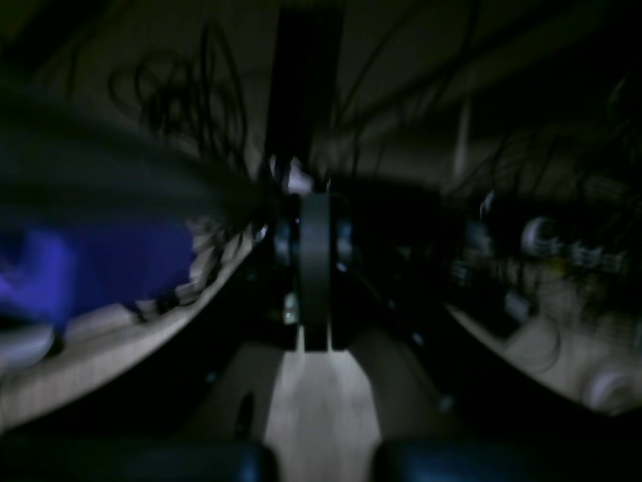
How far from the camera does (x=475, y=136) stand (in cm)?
58.9

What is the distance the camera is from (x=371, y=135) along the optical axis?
0.631m

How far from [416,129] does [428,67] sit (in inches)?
4.15

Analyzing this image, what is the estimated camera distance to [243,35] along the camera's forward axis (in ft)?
2.212

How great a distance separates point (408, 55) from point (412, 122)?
0.369 feet

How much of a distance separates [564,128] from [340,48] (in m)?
0.389

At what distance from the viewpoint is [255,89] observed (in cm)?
68.7

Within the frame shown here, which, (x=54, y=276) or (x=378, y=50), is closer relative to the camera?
(x=54, y=276)

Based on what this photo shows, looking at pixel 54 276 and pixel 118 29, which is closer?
pixel 54 276

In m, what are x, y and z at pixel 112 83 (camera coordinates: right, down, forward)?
(-0.391, -0.296, 0.714)

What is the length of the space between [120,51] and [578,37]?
790 mm

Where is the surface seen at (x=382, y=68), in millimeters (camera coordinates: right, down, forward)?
(107, -295, 623)

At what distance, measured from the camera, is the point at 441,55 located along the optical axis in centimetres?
60.3

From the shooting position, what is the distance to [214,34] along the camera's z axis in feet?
2.233

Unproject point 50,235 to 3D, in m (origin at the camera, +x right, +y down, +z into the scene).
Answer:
(-0.099, -0.002, 0.141)

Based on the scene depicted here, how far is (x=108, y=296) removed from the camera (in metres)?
0.167

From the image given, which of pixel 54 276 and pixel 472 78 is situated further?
pixel 472 78

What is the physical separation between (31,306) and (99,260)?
0.028m

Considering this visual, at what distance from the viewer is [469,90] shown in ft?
1.949

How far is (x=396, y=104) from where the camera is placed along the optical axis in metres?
0.622

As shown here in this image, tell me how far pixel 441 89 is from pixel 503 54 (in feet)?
0.361
